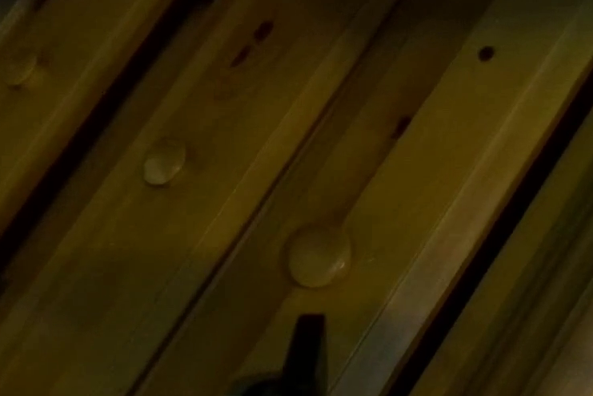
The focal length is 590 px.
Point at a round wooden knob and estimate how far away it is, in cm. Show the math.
Position in the image: (320, 244)
Edges: (286, 257), (350, 257)
Size in pixels = 350 − 286 = 64 px
Real size ≈ 4.3 cm
Distance from the camera = focal length × real size / size in pixels = 590 × 4.3 / 64 = 39.6 cm
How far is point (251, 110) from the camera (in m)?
0.51
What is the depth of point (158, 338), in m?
0.45
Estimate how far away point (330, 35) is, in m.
0.50
